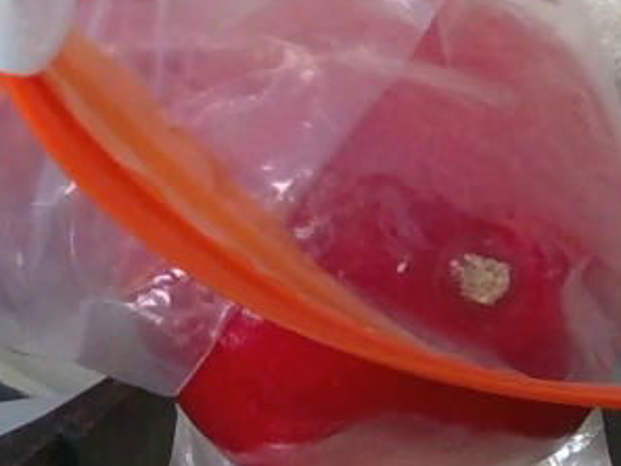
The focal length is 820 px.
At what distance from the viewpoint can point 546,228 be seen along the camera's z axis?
0.11 metres

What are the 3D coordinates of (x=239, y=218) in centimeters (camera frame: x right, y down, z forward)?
(-0.8, -0.2, 9.9)

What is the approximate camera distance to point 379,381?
0.353 ft

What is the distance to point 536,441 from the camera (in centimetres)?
11.7

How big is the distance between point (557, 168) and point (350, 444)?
0.05 meters

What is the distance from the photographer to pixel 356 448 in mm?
112

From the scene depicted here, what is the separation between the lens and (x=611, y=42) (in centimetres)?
14.1

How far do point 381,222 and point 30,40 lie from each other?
0.05 m

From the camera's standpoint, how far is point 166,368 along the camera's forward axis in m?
0.12

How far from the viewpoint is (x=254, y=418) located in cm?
11.1

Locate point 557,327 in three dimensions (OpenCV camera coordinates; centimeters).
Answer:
(3.4, 1.3, 11.1)

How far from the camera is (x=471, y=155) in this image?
0.11m

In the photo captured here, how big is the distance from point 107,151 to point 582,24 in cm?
9.2

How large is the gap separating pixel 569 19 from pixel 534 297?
2.36 inches

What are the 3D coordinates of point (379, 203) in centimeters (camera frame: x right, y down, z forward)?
(0.9, -0.4, 10.5)

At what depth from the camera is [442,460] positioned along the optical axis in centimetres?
11.6
